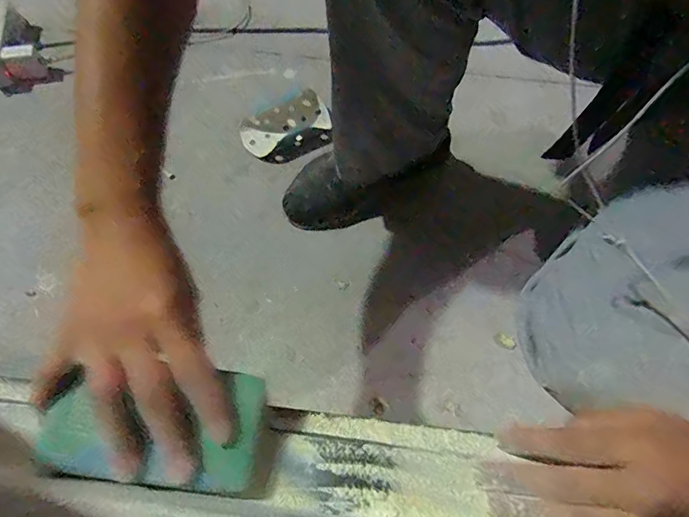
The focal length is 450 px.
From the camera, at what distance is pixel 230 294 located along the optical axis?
62.7cm

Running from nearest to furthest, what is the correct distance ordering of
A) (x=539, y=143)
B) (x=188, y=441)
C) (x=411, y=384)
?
(x=188, y=441) < (x=411, y=384) < (x=539, y=143)

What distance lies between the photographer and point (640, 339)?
0.340 meters

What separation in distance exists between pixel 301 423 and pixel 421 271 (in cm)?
38.0

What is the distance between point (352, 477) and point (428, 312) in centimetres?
36.8

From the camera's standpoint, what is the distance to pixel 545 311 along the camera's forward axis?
0.411 m

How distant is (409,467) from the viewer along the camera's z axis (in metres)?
0.306

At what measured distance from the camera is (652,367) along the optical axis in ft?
1.096

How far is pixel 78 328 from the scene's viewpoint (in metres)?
0.276

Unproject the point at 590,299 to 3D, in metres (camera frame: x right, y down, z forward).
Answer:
(0.195, 0.033, 0.378)

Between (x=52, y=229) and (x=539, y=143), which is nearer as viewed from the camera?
(x=52, y=229)

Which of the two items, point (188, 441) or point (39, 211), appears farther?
point (39, 211)

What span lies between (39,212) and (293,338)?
43.4 centimetres

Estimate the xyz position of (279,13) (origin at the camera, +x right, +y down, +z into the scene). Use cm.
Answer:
(-12.3, -46.1, 84.3)

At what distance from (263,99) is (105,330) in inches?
23.03

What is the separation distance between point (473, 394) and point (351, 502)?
0.340 meters

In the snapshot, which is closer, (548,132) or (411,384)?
(411,384)

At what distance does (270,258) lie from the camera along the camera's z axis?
25.98 inches

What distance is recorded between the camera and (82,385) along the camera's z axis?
272 mm

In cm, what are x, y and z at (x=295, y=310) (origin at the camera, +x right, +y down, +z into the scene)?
(-6.9, 7.2, 62.1)

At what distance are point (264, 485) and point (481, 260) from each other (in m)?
0.473

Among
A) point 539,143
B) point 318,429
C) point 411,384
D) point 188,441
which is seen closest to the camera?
point 188,441

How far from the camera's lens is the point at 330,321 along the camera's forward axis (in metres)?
0.622
